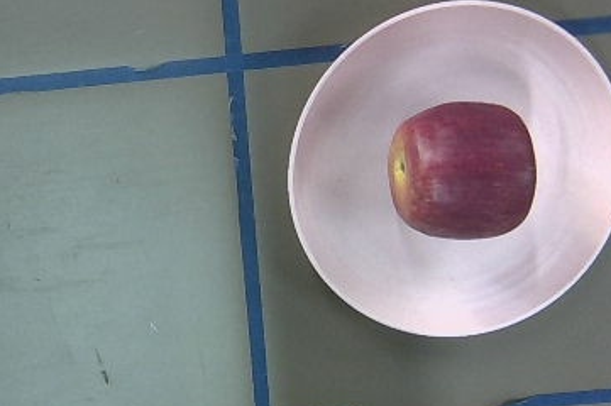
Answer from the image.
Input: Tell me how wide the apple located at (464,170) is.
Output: 7.5 centimeters
